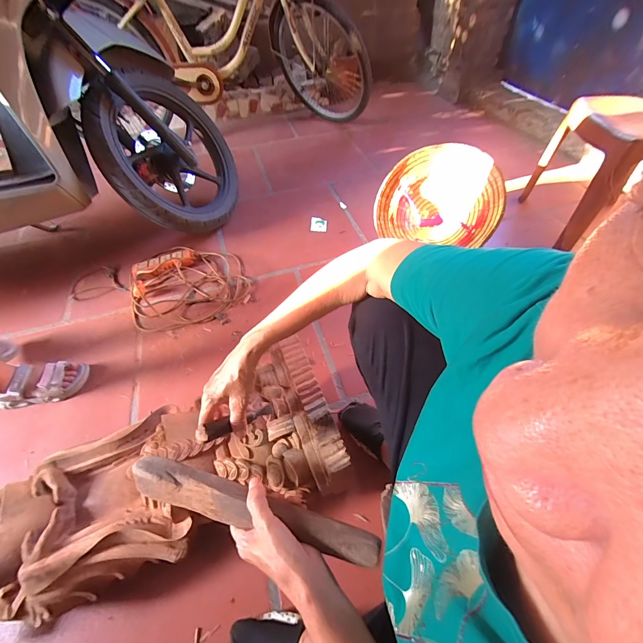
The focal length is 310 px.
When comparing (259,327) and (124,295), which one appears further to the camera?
(124,295)

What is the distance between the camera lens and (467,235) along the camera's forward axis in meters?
1.064

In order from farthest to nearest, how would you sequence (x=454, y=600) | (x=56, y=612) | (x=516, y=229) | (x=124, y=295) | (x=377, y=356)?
(x=516, y=229)
(x=124, y=295)
(x=56, y=612)
(x=377, y=356)
(x=454, y=600)

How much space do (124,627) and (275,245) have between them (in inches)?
39.86

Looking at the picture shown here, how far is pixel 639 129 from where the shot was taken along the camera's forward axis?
1.004 meters

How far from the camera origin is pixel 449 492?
0.278 metres

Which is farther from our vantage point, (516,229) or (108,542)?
(516,229)

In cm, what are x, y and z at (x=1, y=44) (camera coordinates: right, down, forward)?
(-67.8, -58.6, 66.4)

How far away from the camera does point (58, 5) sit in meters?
0.738

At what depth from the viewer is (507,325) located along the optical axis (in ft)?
0.714

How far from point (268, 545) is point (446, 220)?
1.174 metres

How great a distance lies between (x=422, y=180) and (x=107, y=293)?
45.94 inches

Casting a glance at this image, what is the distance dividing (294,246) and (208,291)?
33.6 cm

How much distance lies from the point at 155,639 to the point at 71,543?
0.755 feet

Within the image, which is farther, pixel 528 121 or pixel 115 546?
pixel 528 121

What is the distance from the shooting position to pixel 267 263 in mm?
1099

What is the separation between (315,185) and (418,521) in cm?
138.1

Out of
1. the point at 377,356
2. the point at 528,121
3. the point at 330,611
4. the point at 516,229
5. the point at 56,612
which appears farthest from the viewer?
the point at 528,121

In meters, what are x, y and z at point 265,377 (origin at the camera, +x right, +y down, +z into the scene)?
(-0.110, 0.110, 0.610)

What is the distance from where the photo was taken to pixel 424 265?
31.8 cm

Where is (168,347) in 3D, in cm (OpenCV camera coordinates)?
(-44.3, 7.6, 90.6)

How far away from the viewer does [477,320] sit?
0.797ft

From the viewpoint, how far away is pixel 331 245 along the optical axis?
114.5 cm
